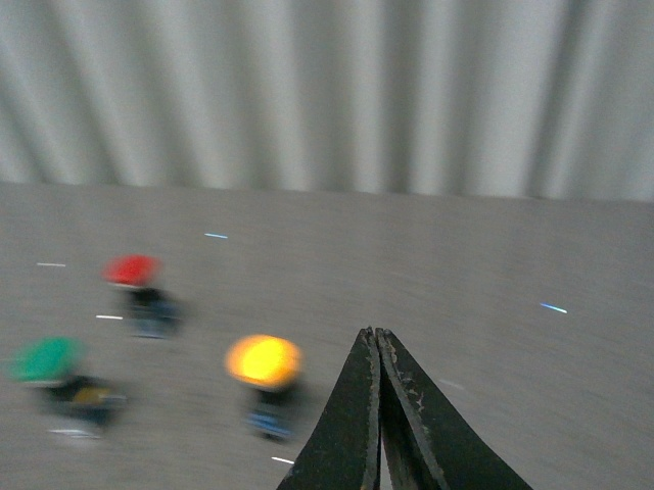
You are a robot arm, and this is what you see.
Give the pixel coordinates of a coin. coin not found
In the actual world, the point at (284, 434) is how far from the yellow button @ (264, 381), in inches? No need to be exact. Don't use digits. three inches
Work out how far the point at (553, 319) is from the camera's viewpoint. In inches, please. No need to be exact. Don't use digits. fifteen inches
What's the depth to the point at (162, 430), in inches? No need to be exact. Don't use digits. twelve inches
